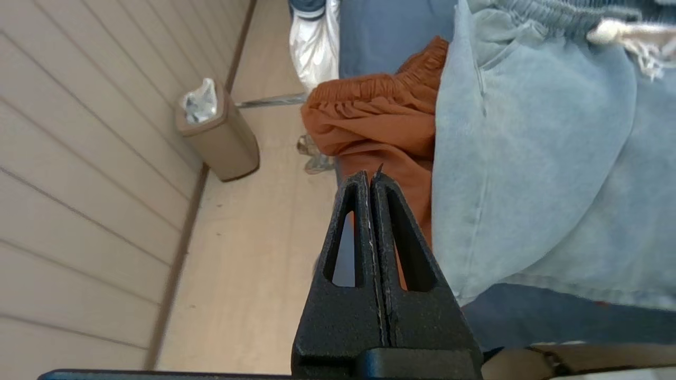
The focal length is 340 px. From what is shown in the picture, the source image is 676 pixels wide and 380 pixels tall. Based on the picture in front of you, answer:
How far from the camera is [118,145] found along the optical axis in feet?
3.37

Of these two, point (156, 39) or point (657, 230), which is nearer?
point (657, 230)

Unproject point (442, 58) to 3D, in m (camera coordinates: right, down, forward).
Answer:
(0.150, -0.198, 0.506)

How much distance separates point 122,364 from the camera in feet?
3.46

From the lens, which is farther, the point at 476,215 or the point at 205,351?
the point at 205,351

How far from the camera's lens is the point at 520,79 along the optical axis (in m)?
0.44

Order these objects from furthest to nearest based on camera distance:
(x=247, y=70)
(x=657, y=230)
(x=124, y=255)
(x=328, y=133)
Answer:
(x=247, y=70) → (x=124, y=255) → (x=328, y=133) → (x=657, y=230)

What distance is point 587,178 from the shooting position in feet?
1.18

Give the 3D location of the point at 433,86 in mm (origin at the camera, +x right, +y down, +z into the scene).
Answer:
(133, -153, 494)

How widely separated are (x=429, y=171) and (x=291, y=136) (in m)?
1.13

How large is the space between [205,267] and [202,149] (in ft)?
1.42

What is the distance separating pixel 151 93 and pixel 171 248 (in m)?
0.55

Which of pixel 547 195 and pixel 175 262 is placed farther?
pixel 175 262

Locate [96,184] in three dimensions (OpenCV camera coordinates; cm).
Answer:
(-67.8, -2.7, 95.7)

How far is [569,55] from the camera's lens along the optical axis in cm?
48.9

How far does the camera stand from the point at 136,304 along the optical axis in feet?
3.64

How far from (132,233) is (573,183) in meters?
1.17

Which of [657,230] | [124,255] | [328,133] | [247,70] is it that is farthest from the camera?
[247,70]

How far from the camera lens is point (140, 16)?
111.4 cm

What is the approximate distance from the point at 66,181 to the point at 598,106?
110.3 centimetres

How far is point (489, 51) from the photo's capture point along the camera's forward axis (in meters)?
0.48

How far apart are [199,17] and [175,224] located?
2.889 feet

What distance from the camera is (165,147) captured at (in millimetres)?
1230
